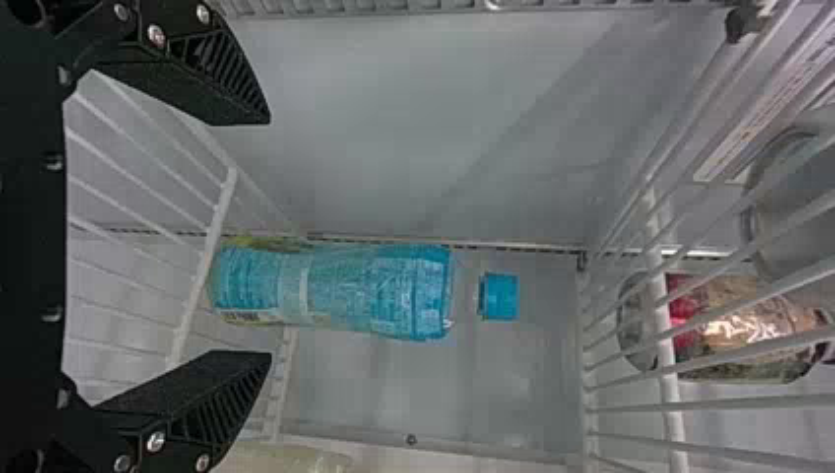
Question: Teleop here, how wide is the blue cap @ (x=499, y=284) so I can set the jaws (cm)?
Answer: 2.3 cm.

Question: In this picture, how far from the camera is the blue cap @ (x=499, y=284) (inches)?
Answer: 10.7 in.

